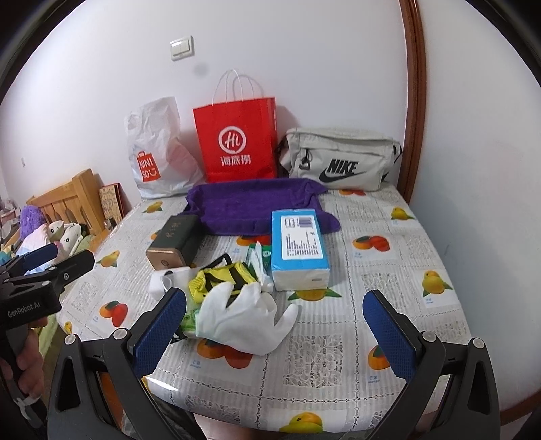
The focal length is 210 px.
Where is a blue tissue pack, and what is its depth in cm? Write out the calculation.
Position in the image: (299, 263)
Edges: (271, 250), (324, 248)
Apparent span = sqrt((324 - 271)**2 + (250 - 248)**2) = 53 px
Actual span ~ 8.6 cm
Depth = focal length * actual span / apparent span = 210 * 8.6 / 53 = 34.1 cm
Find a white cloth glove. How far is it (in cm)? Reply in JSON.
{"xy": [245, 326], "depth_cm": 25.2}
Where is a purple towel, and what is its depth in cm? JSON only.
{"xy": [230, 208], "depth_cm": 55.1}
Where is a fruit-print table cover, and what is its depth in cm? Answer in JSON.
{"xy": [329, 378], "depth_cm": 21.4}
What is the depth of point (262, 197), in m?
0.585
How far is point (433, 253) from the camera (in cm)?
37.3
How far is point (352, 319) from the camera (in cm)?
28.2
